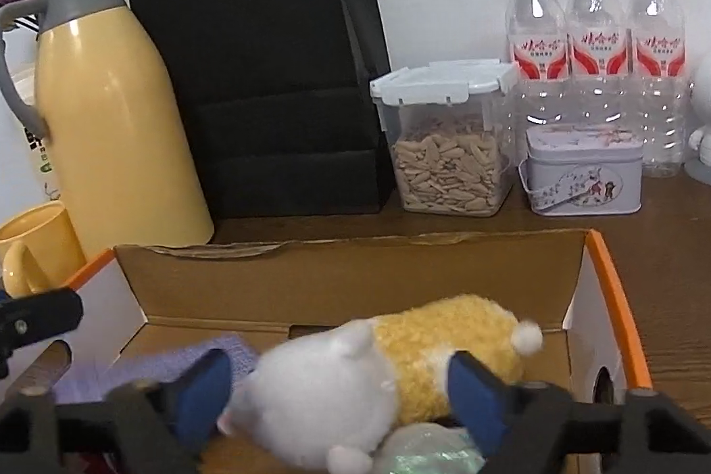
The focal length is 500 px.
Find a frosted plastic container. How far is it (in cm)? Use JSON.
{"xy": [447, 113], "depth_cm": 40.1}
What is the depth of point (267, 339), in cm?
33.1
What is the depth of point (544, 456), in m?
0.067
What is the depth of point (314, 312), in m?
0.323
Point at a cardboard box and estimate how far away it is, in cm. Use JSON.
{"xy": [146, 300], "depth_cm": 36.4}
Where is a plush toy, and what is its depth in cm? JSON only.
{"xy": [323, 397], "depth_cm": 13.1}
